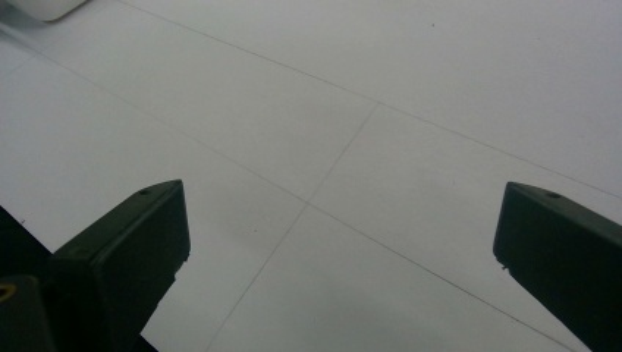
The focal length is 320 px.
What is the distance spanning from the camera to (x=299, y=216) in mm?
192

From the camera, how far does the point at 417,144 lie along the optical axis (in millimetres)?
208

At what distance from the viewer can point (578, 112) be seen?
20.7 cm

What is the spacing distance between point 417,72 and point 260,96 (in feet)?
0.394

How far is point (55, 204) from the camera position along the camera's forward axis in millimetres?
213

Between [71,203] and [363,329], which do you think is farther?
[71,203]

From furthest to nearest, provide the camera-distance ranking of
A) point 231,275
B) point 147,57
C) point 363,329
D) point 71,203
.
point 147,57
point 71,203
point 231,275
point 363,329

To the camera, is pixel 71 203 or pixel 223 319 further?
pixel 71 203

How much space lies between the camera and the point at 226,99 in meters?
0.246

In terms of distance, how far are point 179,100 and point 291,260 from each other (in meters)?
0.158

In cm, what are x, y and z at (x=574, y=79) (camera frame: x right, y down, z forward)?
(18.4, -6.7, 22.1)

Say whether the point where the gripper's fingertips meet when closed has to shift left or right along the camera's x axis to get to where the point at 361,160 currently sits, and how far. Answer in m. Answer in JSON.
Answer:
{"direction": "right", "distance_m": 0.024}

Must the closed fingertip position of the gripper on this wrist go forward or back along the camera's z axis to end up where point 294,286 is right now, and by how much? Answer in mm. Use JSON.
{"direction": "forward", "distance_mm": 60}

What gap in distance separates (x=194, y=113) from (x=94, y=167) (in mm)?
79

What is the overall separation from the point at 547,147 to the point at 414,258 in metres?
0.113

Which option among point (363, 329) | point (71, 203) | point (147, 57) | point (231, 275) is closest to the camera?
point (363, 329)

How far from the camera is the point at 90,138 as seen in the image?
0.239 meters

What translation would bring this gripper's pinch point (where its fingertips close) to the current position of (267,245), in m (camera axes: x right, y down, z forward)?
(-0.034, 0.034, 0.072)

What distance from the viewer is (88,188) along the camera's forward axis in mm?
217

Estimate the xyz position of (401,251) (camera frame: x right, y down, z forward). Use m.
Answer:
(0.050, 0.042, 0.175)

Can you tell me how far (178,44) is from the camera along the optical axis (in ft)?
0.933

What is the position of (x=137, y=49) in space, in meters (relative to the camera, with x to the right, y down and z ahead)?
(-0.157, -0.115, 0.288)

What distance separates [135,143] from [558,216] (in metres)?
0.248

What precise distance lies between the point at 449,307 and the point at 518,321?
0.032m

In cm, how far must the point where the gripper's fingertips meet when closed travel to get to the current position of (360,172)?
9.3

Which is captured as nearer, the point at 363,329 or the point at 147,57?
the point at 363,329

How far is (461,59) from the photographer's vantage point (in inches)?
9.51
